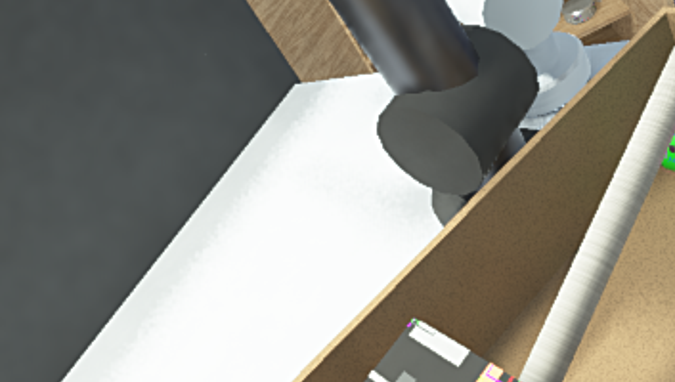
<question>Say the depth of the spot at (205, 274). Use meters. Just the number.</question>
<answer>0.919</answer>
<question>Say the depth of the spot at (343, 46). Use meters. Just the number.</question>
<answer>1.780</answer>
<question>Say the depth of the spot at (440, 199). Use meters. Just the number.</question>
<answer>0.741</answer>
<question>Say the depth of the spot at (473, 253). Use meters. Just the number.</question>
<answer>0.586</answer>
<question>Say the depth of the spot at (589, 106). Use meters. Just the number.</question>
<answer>0.607</answer>
